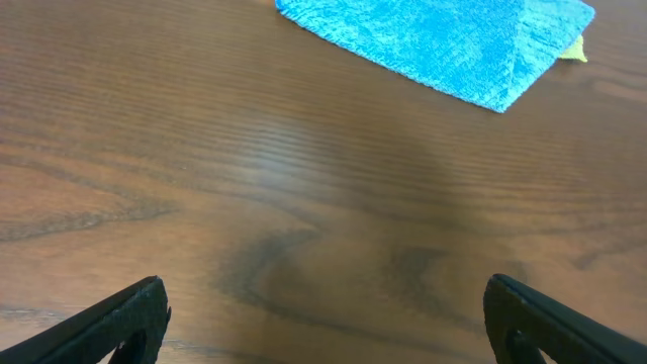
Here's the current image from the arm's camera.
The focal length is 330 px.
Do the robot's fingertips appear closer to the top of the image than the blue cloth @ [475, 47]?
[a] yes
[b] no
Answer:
b
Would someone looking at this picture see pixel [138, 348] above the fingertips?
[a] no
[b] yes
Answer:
a
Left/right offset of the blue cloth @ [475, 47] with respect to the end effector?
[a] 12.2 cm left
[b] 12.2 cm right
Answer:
b
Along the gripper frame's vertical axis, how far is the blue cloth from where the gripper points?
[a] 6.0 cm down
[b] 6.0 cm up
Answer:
b
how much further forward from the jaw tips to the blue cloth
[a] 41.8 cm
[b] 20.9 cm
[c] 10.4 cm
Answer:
b
